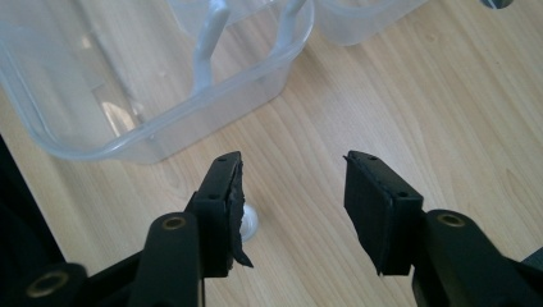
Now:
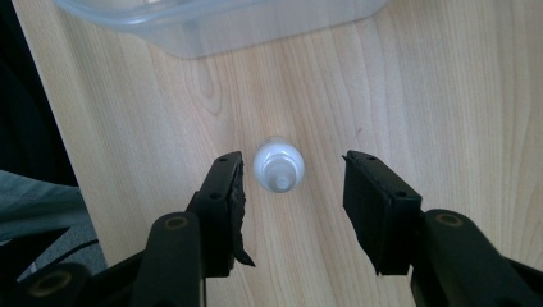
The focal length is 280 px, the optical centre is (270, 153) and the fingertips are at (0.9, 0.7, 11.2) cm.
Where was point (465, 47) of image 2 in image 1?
[354, 97]
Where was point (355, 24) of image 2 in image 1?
[269, 104]
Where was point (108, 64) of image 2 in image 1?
[94, 185]
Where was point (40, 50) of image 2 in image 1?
[39, 190]
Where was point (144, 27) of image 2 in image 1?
[117, 151]
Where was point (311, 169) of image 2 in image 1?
[273, 218]
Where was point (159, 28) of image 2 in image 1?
[128, 148]
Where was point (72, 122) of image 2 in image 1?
[70, 239]
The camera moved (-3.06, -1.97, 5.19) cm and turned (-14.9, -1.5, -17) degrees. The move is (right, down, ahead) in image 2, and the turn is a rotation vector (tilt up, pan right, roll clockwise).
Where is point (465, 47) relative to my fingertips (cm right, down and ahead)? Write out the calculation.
Same point in image 1: (354, 97)
Lens distortion: small
Corrected for the turn = (354, 97) rotated by (14.9, 1.5, 17) degrees = (394, 47)
Shift in x = 394 - 465 = -71 px
Pixels from centre = 394 - 270 = 124 px
Depth = (focal length * move right - pixels from centre * move ahead) / shift = (280 * (-3.06) - 124 * 5.19) / (-71) = (-856.8 - 643.56) / (-71) = -1500.36 / (-71) = 21.1 cm
Right of the camera: about 14.9 cm
Down from the camera: about -8.1 cm
Offset = (right, down, depth) - fingertips = (14.9, -8.1, 21.1) - (0.9, 0.7, 11.2) = (14.0, -8.8, 9.9) cm
Would closing now pinch that exact spot? no
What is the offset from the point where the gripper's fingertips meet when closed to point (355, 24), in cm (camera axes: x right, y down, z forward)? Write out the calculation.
Same point in image 1: (269, 104)
Lens distortion: small
Corrected for the turn = (269, 104) rotated by (14.9, 1.5, 17) degrees = (303, 28)
Shift in x = 303 - 355 = -52 px
Pixels from centre = 303 - 270 = 33 px
Depth = (focal length * move right - pixels from centre * move ahead) / shift = (280 * (-3.06) - 33 * 5.19) / (-52) = (-856.8 - 171.27) / (-52) = -1028.07 / (-52) = 19.8 cm
Right of the camera = (x - centre x) * depth / focal length = (355 - 270) * 19.8 / 280 = 6.0 cm
Down from the camera = (y - centre y) * depth / focal length = (24 - 153) * 19.8 / 280 = -9.1 cm
Offset = (right, down, depth) - fingertips = (6.0, -9.1, 19.8) - (0.9, 0.7, 11.2) = (5.1, -9.8, 8.6) cm
Would closing now pinch that exact spot? no
